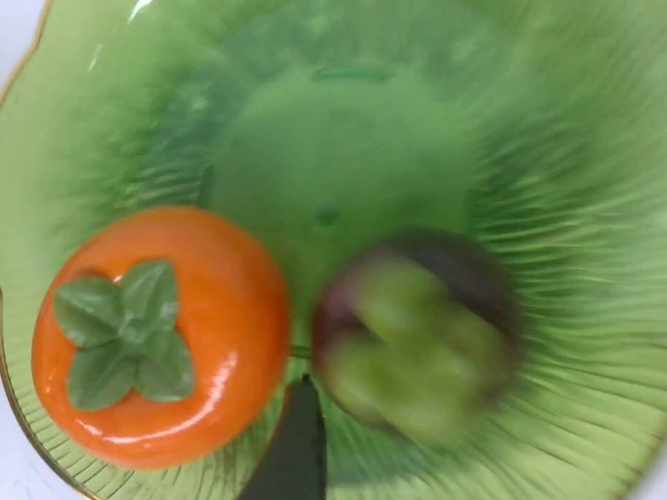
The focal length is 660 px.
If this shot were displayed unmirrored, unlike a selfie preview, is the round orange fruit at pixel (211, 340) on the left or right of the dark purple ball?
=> Left
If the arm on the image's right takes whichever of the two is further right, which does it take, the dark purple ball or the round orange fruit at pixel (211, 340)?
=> The dark purple ball
